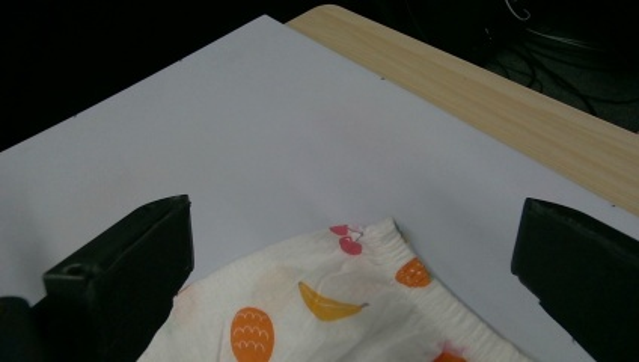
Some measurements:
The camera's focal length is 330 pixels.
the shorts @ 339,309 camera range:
185 millimeters.
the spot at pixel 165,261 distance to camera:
73 millimeters.
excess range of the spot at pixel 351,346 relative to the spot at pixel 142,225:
103 millimeters.
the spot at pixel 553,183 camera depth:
224 millimeters.
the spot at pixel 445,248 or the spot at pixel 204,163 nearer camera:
The spot at pixel 445,248.
